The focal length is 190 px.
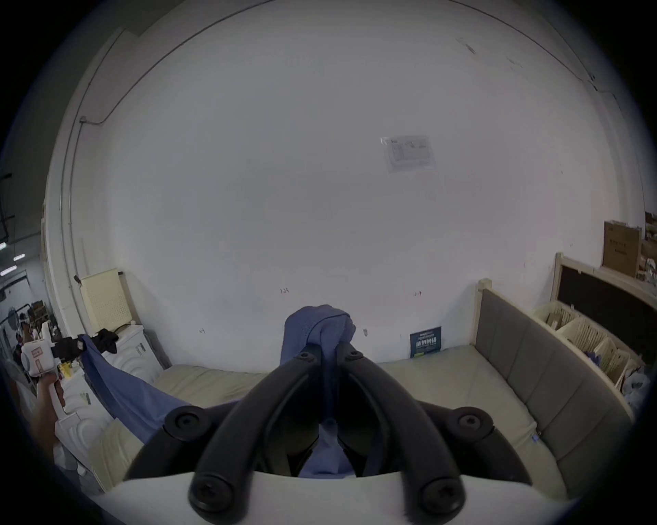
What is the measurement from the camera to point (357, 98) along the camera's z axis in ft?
2.179

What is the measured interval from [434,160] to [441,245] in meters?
0.382

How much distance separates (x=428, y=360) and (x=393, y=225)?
68.7cm

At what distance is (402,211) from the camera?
0.766 meters

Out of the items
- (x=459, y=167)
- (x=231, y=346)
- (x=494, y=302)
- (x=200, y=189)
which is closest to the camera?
(x=494, y=302)

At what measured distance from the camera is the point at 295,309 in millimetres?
903

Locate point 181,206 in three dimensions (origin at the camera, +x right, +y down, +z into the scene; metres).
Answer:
(-0.814, -0.313, 0.845)

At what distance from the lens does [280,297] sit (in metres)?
0.897

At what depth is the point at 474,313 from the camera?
31.65 inches

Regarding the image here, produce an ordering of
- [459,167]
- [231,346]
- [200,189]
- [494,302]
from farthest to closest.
[231,346]
[200,189]
[459,167]
[494,302]

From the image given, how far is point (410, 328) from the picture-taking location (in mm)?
879

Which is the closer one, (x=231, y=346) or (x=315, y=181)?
(x=315, y=181)

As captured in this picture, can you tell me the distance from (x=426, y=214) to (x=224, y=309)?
1114mm

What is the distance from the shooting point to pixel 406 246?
0.797 meters

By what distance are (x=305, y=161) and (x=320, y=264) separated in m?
0.454

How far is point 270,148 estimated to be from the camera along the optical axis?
75.2 centimetres

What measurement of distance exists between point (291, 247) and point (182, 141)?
927 mm

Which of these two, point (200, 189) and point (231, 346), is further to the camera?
point (231, 346)

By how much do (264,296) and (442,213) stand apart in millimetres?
919

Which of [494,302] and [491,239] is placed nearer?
[494,302]

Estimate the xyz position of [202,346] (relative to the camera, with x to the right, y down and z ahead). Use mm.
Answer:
(-835, 555, 1036)

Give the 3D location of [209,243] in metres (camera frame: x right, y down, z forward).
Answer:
(-0.610, -0.099, 0.874)

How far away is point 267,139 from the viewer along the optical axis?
2.434 ft
